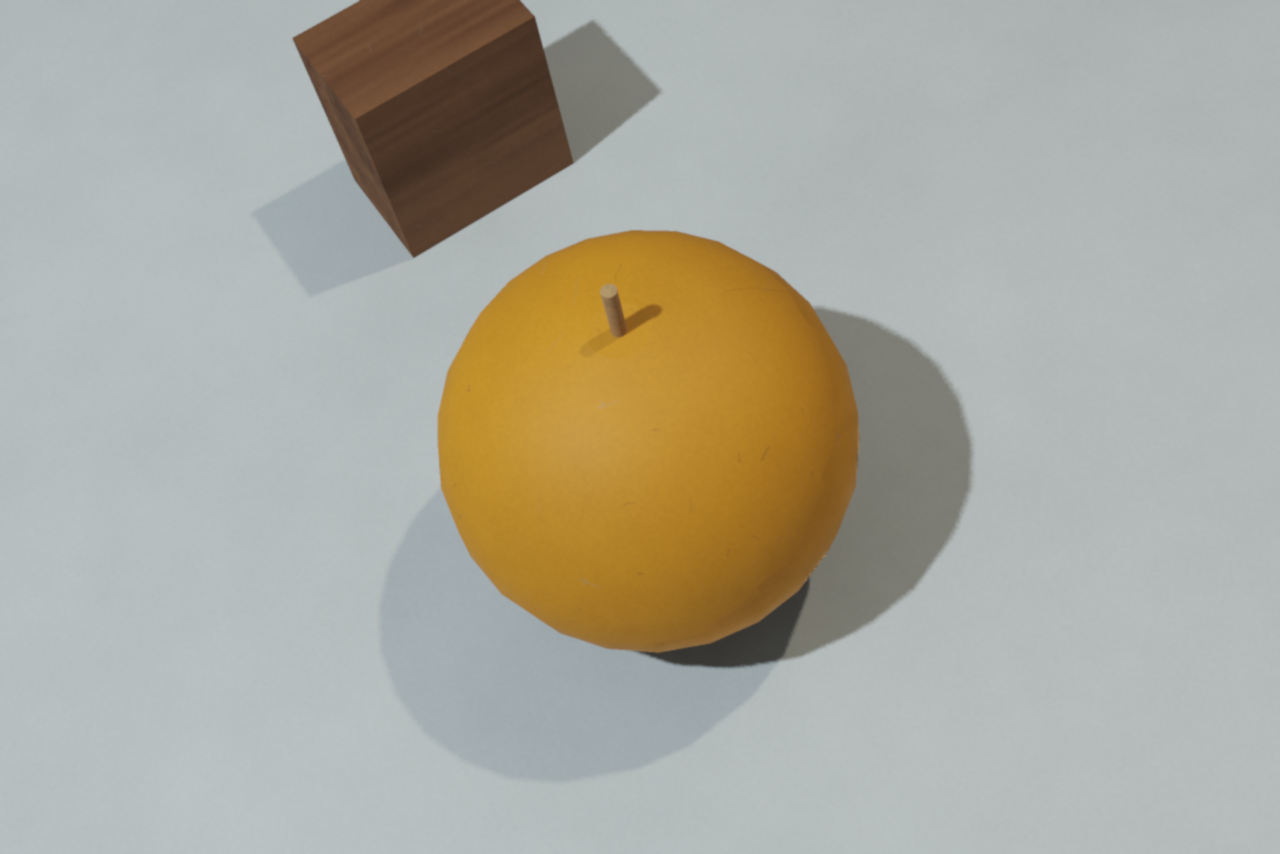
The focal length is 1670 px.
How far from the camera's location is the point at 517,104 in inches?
13.06

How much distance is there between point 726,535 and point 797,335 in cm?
3.4

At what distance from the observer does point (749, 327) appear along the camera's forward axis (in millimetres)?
253

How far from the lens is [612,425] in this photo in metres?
0.245

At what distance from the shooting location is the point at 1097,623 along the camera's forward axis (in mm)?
284

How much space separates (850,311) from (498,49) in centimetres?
8.4

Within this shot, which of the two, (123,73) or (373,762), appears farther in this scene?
(123,73)

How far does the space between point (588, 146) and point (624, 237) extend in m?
0.094

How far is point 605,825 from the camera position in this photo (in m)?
0.278

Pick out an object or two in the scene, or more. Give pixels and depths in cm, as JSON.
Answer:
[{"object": "block", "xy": [437, 108], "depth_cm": 32.0}]

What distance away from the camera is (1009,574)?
291 millimetres

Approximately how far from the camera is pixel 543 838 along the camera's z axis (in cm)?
27.8

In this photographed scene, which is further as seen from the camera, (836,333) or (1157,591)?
(836,333)

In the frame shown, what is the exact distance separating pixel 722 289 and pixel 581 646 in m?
0.075

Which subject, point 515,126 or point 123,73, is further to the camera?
point 123,73

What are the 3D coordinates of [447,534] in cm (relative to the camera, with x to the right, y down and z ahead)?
(-3.6, 2.0, 31.1)

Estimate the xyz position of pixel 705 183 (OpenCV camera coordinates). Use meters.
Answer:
(0.014, -0.050, 0.346)

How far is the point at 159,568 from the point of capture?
1.036 ft
